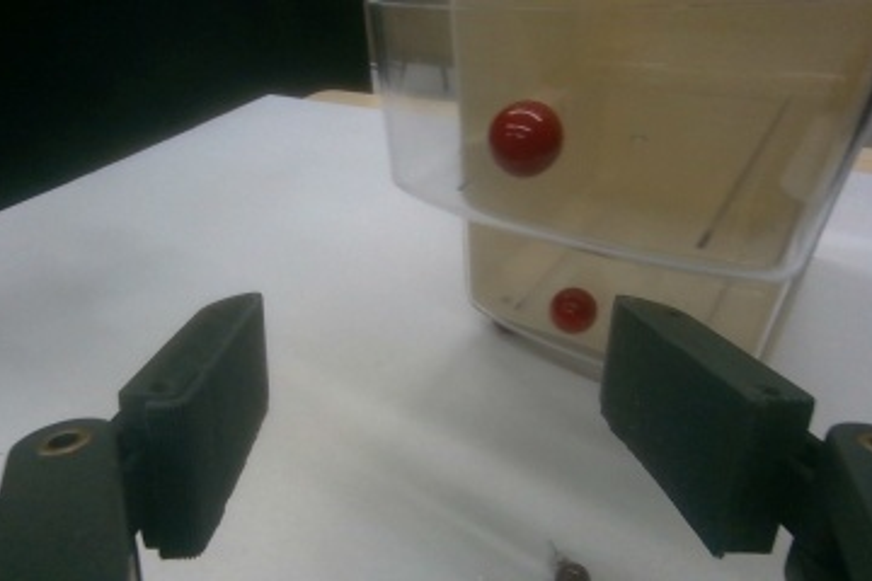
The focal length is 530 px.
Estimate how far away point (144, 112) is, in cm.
84.7
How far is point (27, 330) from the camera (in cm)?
32.8
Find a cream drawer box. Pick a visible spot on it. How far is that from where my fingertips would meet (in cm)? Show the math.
Where the fingertips would meet: at (427, 330), depth ≈ 11.2 cm
Cream drawer box: at (652, 134), depth ≈ 11.5 cm
Ahead = object depth - fingertip depth = 11.5 - 11.2 = 0.3 cm
Right of the fingertips ≈ 5.0 cm
Down from the fingertips ≈ -4.3 cm
Total distance = sqrt(ahead^2 + right^2 + down^2) = sqrt(0.3^2 + 5.0^2 + (-4.3)^2) = 6.6 cm
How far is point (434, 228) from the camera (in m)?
0.367
